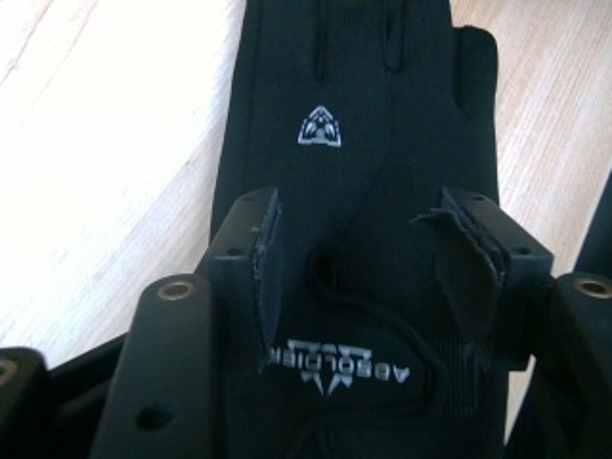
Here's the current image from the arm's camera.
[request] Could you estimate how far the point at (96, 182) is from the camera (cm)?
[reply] 15
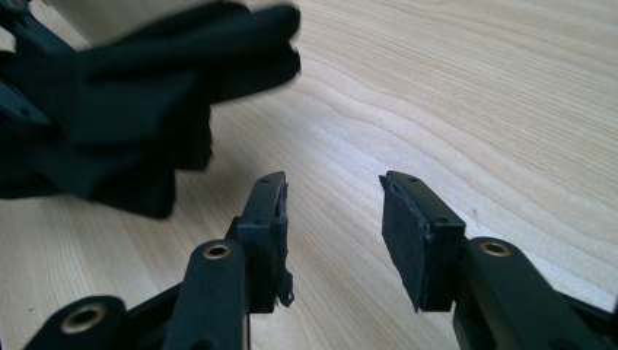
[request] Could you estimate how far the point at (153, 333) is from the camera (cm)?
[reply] 6
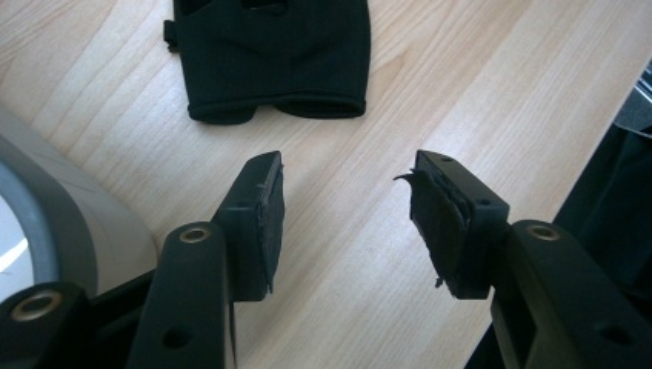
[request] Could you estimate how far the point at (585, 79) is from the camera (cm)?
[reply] 20
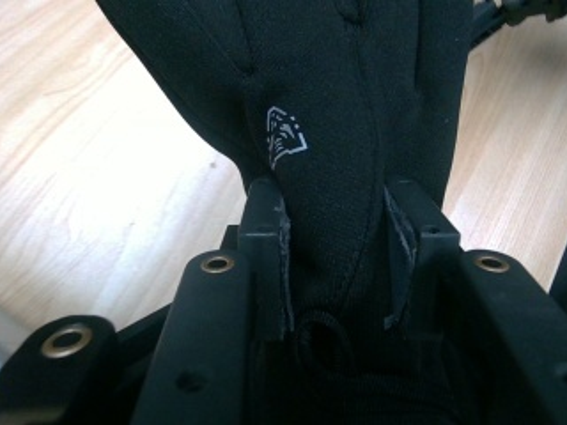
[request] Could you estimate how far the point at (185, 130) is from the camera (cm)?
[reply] 26
